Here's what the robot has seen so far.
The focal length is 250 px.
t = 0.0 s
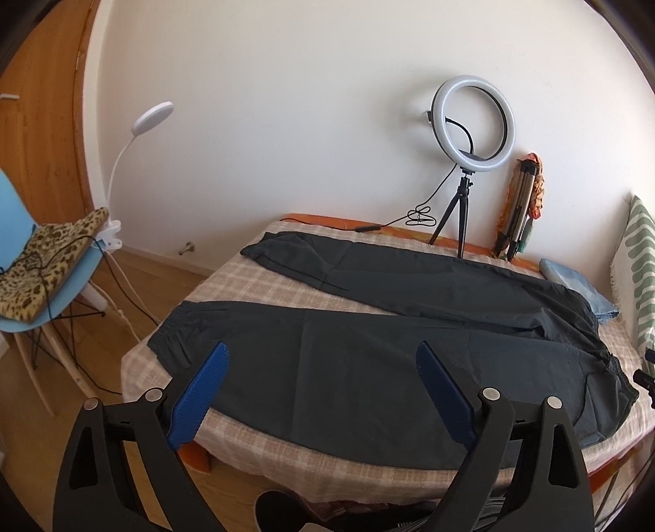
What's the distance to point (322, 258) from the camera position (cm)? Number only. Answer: 49.6
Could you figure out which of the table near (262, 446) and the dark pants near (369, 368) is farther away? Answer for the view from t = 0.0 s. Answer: dark pants
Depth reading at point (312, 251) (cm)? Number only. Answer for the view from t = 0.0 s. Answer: 48.5
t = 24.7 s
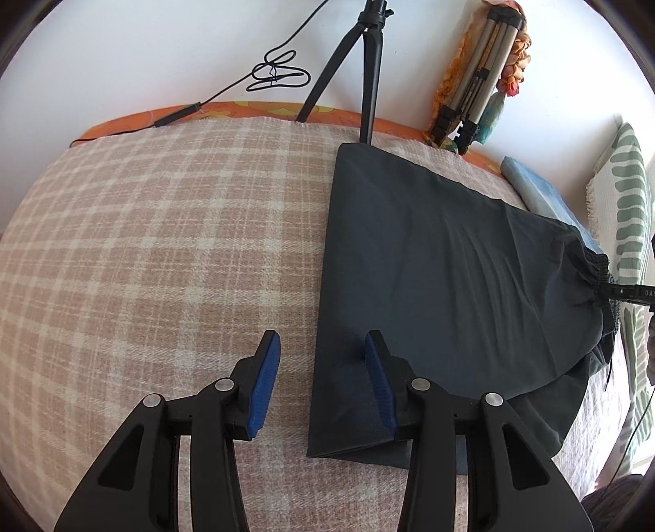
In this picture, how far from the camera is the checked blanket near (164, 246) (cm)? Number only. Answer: 14.5
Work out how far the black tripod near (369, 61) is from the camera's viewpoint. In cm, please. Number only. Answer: 19.9
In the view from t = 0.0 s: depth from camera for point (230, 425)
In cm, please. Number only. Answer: 21.9
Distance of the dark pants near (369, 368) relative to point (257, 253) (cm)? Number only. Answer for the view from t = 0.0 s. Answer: 32.2
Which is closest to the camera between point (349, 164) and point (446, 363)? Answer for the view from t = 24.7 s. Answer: point (446, 363)
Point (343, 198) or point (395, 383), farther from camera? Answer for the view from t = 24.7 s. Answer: point (343, 198)
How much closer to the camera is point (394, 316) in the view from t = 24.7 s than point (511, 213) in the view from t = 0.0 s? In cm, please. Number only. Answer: 37.6
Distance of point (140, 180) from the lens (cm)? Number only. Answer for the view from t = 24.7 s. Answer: 17.4
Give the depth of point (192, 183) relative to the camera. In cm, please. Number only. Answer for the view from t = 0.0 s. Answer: 81.6
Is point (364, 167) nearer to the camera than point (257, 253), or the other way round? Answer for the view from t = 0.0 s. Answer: point (257, 253)
